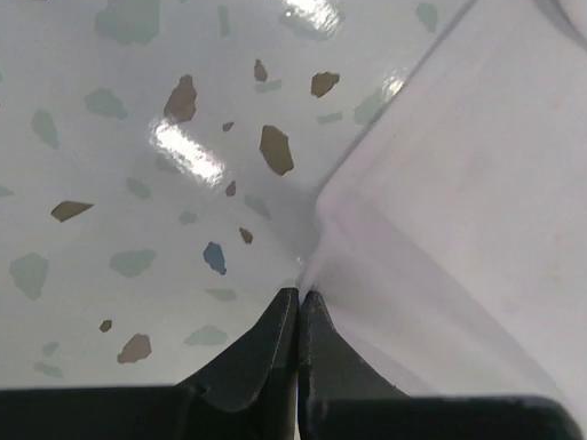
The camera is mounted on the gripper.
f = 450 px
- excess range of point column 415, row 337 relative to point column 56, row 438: 178 millimeters.
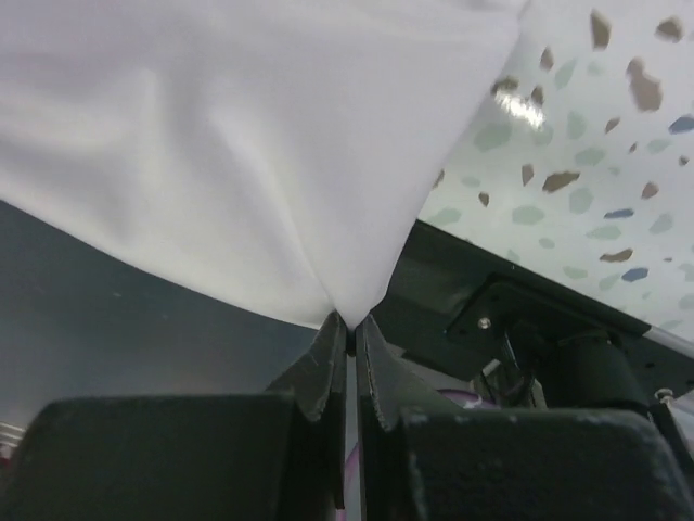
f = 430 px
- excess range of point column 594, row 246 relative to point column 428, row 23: 87 millimeters.
